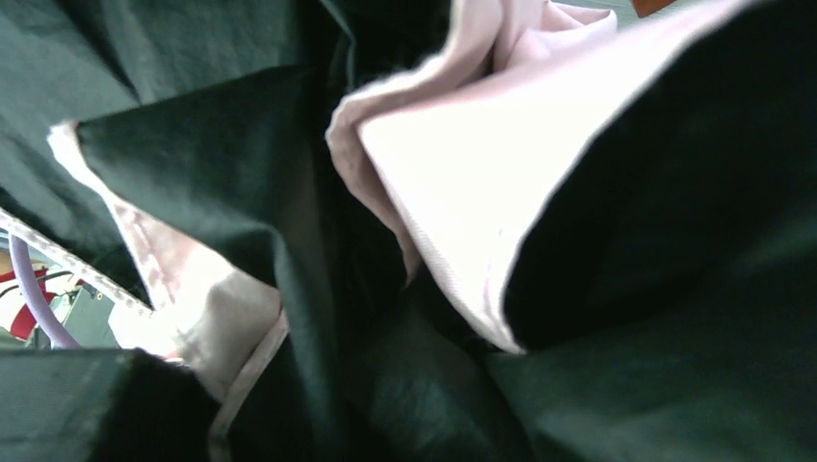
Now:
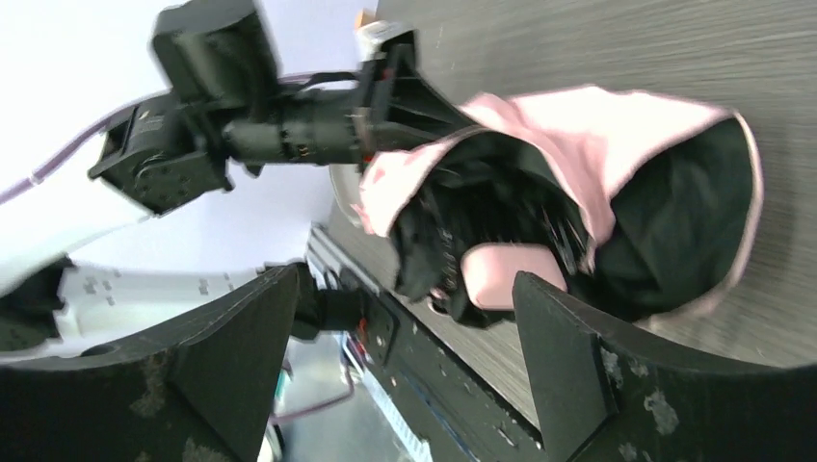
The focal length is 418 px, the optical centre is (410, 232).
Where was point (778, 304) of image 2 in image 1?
out of view
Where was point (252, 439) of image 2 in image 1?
on the gripper
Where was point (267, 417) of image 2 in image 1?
on the gripper
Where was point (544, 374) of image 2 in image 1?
on the gripper
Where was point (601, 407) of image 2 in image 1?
on the gripper
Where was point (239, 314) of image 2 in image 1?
on the gripper
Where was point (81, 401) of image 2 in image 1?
on the gripper
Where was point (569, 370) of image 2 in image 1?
on the gripper
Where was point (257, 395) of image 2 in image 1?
on the gripper
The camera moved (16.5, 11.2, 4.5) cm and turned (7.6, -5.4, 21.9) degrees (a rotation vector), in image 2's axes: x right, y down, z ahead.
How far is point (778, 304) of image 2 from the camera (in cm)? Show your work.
In image 1: out of view, so can't triangulate
Depth ~ 20.1 cm
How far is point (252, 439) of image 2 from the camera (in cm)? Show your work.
In image 1: it moves with the camera, so can't triangulate
Depth ~ 11.2 cm
